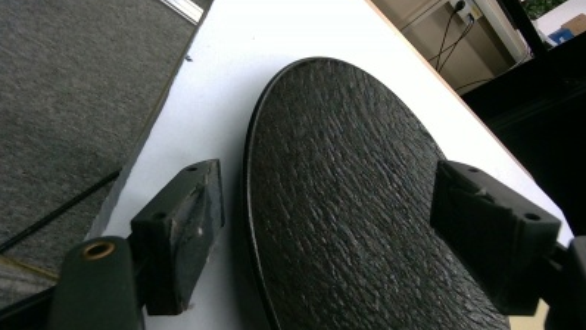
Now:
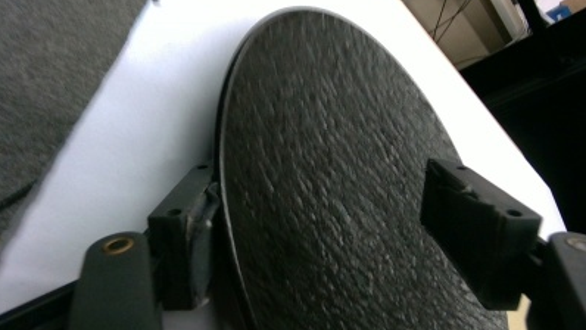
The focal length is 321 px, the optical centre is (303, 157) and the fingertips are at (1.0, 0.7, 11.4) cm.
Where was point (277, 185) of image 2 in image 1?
[292, 213]
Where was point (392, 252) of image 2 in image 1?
[397, 273]
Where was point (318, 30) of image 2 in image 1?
[325, 75]
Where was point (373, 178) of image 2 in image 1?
[377, 205]
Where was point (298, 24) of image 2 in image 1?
[307, 73]
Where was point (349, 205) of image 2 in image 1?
[356, 230]
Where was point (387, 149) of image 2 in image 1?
[391, 178]
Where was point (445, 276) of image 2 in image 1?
[449, 296]
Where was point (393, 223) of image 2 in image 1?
[397, 245]
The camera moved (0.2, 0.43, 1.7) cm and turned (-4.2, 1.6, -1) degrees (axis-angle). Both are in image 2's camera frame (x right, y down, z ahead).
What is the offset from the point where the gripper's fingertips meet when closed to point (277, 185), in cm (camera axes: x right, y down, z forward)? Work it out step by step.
Match in image 1: (292, 213)
Lens distortion: small
With the camera's turn undone = (292, 213) rotated by (4.2, -1.6, 1) degrees = (282, 189)
Shift in x = 282 - 277 = 5 px, too small to triangulate
Estimated depth ≈ 9.7 cm
Right of the camera = (x - centre x) × depth / focal length = (277 - 303) × 9.7 / 321 = -0.8 cm
Down from the camera = (y - centre y) × depth / focal length = (185 - 157) × 9.7 / 321 = 0.8 cm
Offset = (right, down, depth) - fingertips = (-0.8, 0.8, 9.7) - (1.0, 0.7, 11.4) = (-1.8, 0.1, -1.7) cm
Would the fingertips close on that exact spot? yes
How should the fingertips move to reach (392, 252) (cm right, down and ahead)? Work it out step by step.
Match in image 1: (397, 273)
Lens distortion: small
With the camera's turn undone = (397, 273) rotated by (4.2, -1.6, 1) degrees = (384, 248)
Shift in x = 384 - 392 = -8 px, too small to triangulate
Estimated depth ≈ 15.4 cm
Right of the camera = (x - centre x) × depth / focal length = (392 - 303) × 15.4 / 321 = 4.3 cm
Down from the camera = (y - centre y) × depth / focal length = (252 - 157) × 15.4 / 321 = 4.6 cm
Offset = (right, down, depth) - fingertips = (4.3, 4.6, 15.4) - (1.0, 0.7, 11.4) = (3.3, 3.9, 4.0) cm
Would the fingertips close on that exact spot? no
